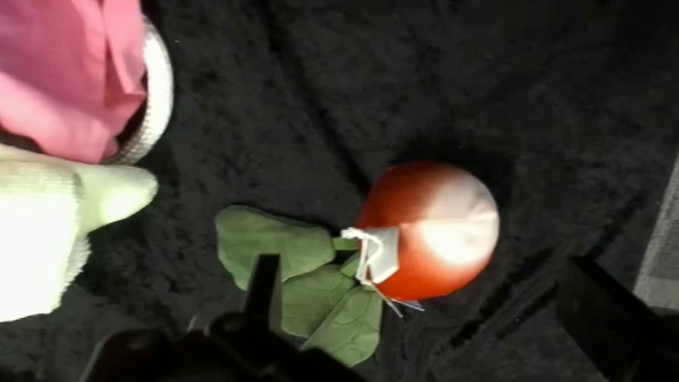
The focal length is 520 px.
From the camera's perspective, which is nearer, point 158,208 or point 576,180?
point 576,180

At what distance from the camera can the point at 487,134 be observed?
29.7cm

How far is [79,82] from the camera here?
0.279 m

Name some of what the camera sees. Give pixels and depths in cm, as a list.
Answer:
- leaves (322, 295): 35.0 cm

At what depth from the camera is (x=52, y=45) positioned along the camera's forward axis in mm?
262

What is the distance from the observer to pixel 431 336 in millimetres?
379

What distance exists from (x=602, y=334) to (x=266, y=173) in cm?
23.3

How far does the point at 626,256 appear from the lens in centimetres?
32.1

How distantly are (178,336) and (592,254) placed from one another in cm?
31.3

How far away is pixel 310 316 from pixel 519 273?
0.142 m

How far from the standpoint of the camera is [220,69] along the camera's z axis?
305 millimetres

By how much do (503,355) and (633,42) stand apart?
0.226 m

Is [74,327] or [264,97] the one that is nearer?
[264,97]

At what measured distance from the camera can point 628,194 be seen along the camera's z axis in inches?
11.88

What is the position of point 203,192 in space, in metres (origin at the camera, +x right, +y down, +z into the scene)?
(-0.092, 0.001, 0.348)

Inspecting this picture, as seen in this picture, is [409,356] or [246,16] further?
[409,356]

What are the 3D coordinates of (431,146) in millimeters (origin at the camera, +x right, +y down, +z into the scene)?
(54, -26, 306)

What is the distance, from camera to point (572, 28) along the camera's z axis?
0.264 m
